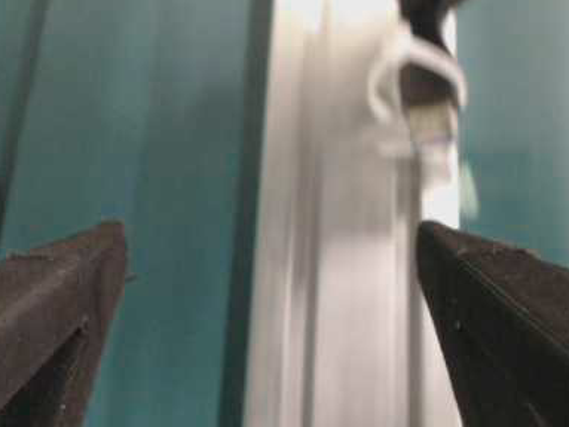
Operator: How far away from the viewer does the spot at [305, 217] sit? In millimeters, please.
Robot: Around 287 millimeters.
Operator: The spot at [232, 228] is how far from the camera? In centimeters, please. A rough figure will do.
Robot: About 30 centimeters from the camera.
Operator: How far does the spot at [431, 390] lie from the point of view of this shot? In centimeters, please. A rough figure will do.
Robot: Close to 26 centimeters.
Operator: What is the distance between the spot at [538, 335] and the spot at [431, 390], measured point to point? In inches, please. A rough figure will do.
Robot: About 7 inches apart.
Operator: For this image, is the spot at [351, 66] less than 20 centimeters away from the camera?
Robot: no
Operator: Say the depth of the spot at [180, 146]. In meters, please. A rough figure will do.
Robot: Approximately 0.32 meters.
